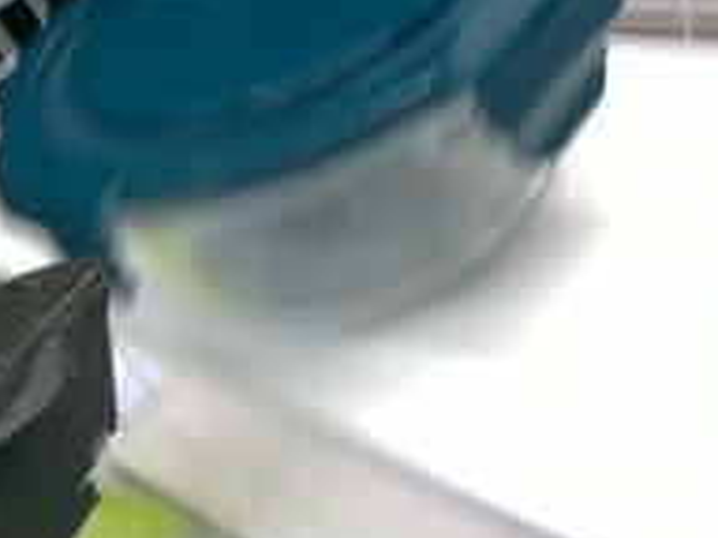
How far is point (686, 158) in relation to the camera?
0.211 meters

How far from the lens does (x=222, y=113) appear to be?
16.5cm

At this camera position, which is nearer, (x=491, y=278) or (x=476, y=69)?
(x=476, y=69)

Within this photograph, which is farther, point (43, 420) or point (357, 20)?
point (357, 20)

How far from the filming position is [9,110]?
20.1 centimetres

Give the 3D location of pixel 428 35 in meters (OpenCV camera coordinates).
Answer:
(0.014, -0.046, 0.161)

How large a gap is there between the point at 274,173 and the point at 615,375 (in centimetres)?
8.4

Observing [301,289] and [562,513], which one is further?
[301,289]

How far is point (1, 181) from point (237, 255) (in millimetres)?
55

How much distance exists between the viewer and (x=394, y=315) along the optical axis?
20.0 centimetres

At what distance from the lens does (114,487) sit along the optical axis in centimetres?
46.0

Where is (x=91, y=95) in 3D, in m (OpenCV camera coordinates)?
(-0.063, -0.041, 0.191)

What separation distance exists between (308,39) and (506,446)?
0.096 meters

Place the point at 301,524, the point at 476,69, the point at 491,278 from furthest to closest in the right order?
1. the point at 301,524
2. the point at 491,278
3. the point at 476,69

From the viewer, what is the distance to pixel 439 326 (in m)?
0.195

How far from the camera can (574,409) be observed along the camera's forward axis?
6.71 inches

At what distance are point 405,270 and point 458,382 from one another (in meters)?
0.028

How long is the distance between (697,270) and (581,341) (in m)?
0.033

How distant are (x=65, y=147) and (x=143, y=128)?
0.063 feet

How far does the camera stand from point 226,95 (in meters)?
0.168

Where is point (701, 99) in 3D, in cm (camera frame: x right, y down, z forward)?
(9.4, -4.7, 22.4)

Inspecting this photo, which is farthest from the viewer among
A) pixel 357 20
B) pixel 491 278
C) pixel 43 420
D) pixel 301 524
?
pixel 301 524

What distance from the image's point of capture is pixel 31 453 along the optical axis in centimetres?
7.7
